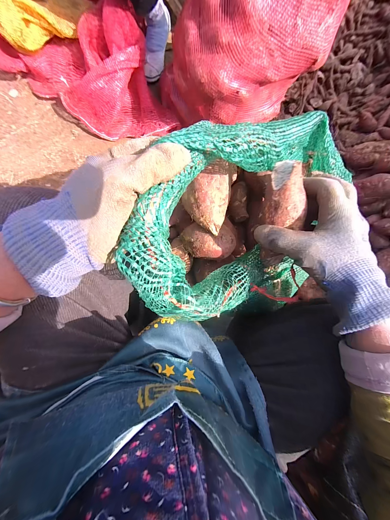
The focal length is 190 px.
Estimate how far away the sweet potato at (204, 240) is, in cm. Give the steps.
Edge pixels: (180, 237), (236, 239)
Real span ≈ 8.9 cm
Span in the image = √((236 - 180)² + (239 - 237)²) = 56 px
Distance from the camera = focal length · real span / span in the image = 190 · 8.9 / 56 = 30.2 cm
